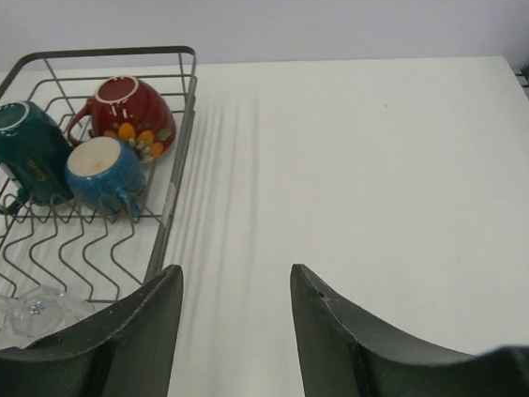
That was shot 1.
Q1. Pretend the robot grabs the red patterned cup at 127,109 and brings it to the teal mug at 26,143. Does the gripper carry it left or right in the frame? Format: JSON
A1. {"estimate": "left"}

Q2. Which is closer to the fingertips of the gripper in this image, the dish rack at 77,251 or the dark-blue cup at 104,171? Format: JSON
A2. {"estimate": "dark-blue cup"}

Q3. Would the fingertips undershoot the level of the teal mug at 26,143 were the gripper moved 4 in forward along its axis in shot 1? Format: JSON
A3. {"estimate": true}

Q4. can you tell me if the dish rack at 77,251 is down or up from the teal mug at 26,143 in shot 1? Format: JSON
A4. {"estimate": "down"}

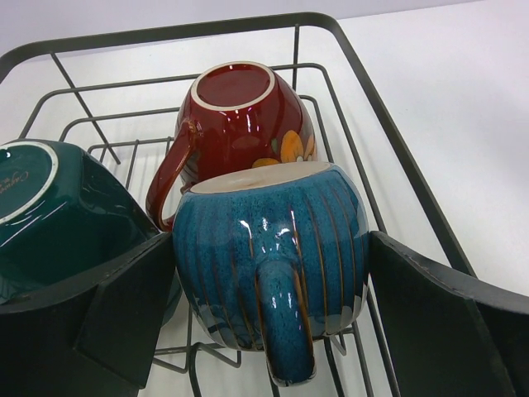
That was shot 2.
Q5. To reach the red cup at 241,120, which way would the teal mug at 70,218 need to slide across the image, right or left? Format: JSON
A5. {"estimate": "right"}

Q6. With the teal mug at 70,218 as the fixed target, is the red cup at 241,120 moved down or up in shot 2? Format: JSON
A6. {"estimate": "down"}

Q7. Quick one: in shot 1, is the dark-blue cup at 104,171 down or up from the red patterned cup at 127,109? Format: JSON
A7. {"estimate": "down"}

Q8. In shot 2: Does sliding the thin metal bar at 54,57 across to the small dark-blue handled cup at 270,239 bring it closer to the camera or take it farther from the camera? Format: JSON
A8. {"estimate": "closer"}

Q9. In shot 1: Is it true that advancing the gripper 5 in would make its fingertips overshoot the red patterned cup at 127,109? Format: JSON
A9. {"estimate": false}

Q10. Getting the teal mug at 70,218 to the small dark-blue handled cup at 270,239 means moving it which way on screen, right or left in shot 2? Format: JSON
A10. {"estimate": "right"}

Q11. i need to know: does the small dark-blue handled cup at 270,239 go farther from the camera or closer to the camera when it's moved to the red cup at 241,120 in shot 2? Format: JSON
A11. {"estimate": "farther"}

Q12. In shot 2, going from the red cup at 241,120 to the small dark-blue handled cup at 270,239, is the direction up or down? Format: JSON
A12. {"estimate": "down"}

